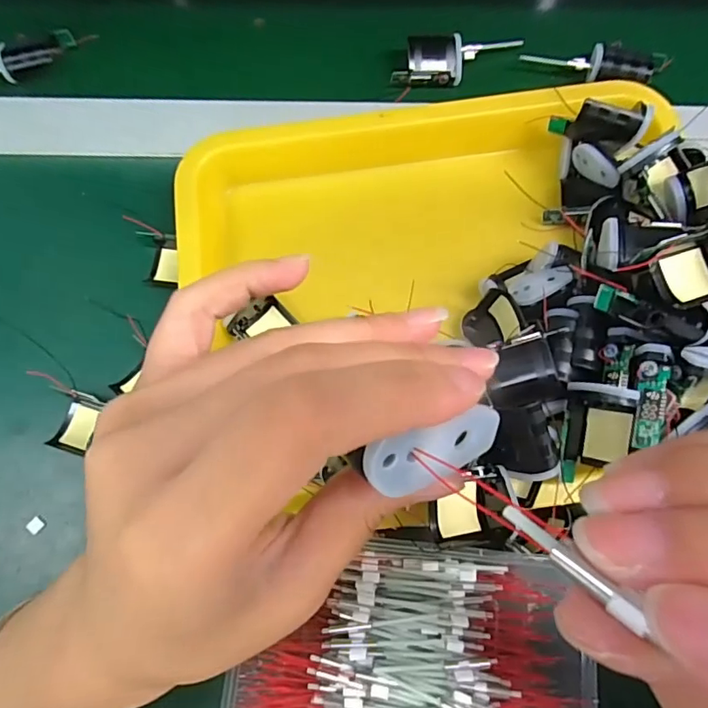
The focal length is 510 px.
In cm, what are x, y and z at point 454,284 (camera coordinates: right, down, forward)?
(6.5, -4.5, 33.1)

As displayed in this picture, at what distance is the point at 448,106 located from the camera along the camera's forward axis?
336 mm

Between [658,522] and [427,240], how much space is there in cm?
28.0

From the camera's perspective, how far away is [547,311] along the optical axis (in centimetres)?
28.3

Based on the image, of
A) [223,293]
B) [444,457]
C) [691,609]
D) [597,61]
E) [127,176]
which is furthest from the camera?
[127,176]

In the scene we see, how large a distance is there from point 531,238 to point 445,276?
6.7 cm

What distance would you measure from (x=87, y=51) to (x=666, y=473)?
32.99 inches

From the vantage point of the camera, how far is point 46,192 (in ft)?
1.413

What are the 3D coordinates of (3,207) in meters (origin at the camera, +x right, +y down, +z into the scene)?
(-0.284, -0.119, 0.413)

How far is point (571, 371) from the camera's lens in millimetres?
274

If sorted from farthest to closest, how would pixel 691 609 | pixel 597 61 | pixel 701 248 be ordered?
pixel 597 61 → pixel 701 248 → pixel 691 609

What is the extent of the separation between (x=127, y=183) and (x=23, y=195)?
83 mm

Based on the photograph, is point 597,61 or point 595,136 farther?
point 597,61

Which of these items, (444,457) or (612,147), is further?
(612,147)

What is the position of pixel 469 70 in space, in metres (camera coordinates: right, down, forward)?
(0.089, -0.218, 0.391)

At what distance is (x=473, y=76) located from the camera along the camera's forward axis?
39.1cm

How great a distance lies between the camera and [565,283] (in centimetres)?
28.5

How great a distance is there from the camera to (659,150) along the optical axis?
281 millimetres

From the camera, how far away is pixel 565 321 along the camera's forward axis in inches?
11.03

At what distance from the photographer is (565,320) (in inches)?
11.04

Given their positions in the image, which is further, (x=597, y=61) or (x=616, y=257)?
(x=597, y=61)

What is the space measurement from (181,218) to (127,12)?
55.3cm
